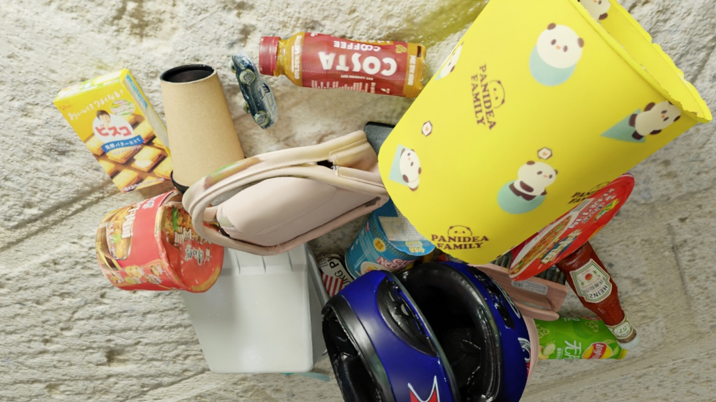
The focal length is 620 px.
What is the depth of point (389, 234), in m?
0.782
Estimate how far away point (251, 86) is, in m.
0.673
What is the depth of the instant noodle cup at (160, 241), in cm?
79.2
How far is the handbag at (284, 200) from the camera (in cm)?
68.2
